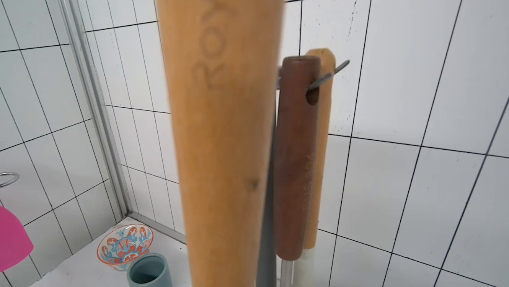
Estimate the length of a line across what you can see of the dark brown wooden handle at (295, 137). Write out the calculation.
Actual span ≈ 11.7 cm
Endpoints: (288, 260), (301, 56)
Span in pixels = √((301 − 288)² + (260 − 56)²) = 204 px
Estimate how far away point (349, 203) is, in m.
0.39
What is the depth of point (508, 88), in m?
0.25
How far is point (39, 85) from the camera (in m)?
0.56
